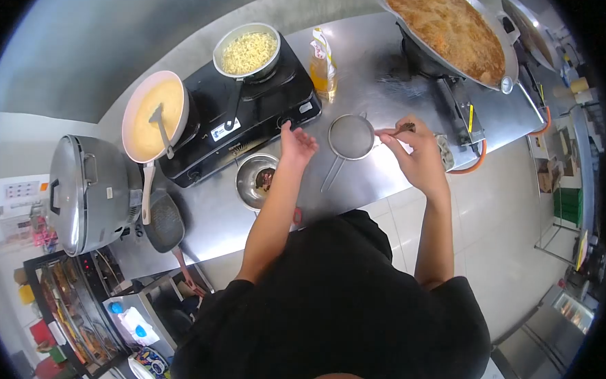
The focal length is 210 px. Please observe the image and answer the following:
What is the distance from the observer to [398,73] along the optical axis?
25.28 inches

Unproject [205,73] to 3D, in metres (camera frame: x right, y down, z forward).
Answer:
(-0.332, -0.413, 0.597)

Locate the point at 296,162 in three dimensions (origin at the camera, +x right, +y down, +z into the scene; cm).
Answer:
(-1.5, -6.1, 47.7)

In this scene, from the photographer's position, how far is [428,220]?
334 millimetres

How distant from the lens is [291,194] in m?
0.465

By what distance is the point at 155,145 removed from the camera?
0.563 m

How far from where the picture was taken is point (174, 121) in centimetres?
54.6

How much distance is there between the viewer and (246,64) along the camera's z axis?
503mm

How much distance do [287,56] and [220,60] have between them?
0.685 ft

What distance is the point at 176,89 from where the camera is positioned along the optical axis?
0.528m

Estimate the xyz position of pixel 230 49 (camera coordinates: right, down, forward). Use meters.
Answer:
(-0.213, -0.431, 0.511)

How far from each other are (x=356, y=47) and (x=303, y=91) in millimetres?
521

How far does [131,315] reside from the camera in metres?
0.860

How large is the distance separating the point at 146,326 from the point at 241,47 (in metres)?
1.554

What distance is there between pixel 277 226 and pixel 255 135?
446 mm

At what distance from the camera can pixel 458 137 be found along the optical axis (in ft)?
2.051
